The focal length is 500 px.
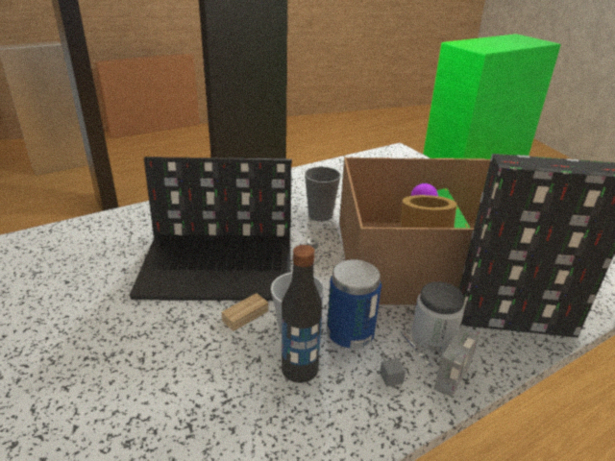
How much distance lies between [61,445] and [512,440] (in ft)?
4.914

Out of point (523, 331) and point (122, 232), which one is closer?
point (523, 331)

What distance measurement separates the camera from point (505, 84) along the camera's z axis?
2.179 m

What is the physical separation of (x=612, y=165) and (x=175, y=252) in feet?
2.652

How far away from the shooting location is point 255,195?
105.0 cm

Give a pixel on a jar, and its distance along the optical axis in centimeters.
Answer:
(437, 315), 80.0 centimeters

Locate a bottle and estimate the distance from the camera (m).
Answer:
(301, 320), 0.705 m

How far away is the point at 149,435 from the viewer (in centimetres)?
68.9

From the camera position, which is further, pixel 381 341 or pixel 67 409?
pixel 381 341

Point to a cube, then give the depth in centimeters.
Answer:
(392, 372), 76.2 centimeters

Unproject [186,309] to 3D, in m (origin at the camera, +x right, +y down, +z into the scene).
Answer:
(-0.222, 0.146, 0.911)

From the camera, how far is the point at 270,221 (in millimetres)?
1078

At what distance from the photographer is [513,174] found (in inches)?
28.84

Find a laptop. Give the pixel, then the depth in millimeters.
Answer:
(215,228), 1082 millimeters

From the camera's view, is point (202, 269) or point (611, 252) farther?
point (202, 269)

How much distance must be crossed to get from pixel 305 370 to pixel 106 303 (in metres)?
0.408

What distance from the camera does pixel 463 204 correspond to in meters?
1.171

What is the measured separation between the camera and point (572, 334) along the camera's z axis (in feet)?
2.876

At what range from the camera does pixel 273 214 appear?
1071mm

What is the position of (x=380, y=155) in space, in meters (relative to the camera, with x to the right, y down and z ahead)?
(0.226, -0.235, 1.542)

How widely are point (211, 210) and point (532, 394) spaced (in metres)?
1.460
